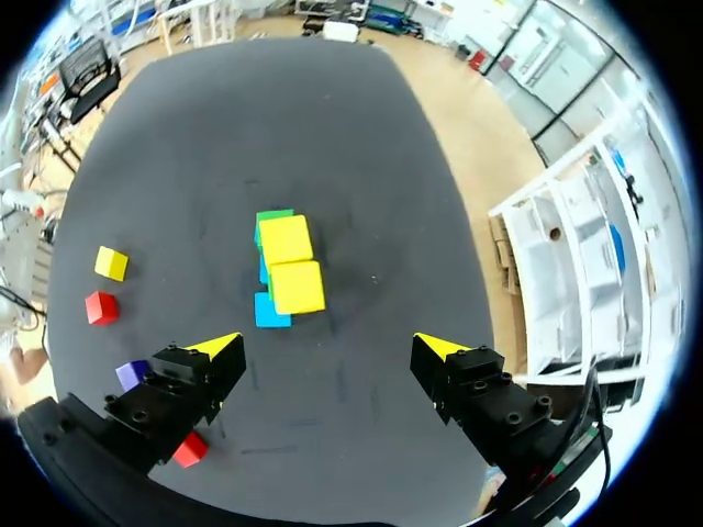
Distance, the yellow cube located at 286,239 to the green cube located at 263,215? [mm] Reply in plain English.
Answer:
It comes to 45 millimetres.
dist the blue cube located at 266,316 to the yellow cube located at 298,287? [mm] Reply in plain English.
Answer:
Somewhere around 65 millimetres.
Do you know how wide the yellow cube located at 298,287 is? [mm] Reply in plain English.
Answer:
I'd put it at 30 millimetres.
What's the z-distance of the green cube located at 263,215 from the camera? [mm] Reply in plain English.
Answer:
178 millimetres from the camera.
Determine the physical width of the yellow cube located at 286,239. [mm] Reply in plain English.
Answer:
It measures about 31 millimetres.
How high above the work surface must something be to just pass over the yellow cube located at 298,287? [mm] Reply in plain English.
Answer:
Its top is 88 millimetres up.
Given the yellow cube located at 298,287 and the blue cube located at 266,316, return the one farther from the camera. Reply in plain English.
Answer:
The blue cube, it's more distant.
